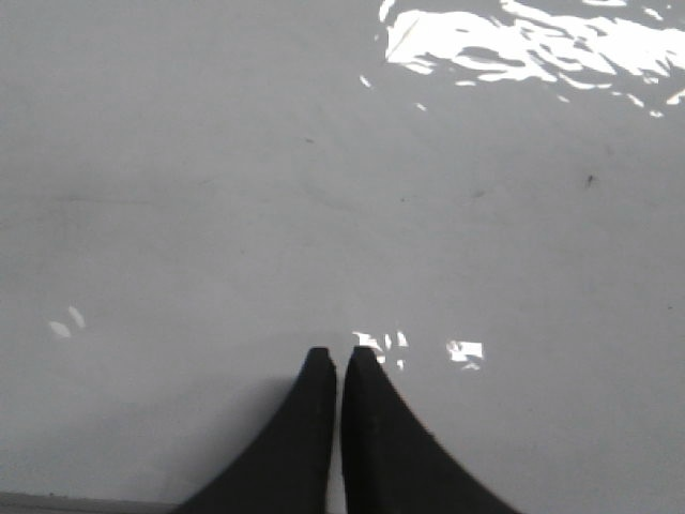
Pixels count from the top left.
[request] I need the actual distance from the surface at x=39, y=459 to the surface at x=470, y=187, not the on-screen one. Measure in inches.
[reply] 4.9
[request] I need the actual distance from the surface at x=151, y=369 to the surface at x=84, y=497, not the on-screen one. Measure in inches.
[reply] 1.2
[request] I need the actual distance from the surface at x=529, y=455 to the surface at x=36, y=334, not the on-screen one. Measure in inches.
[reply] 5.0
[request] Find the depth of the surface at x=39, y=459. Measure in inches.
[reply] 4.7
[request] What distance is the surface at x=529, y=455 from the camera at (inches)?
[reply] 5.4
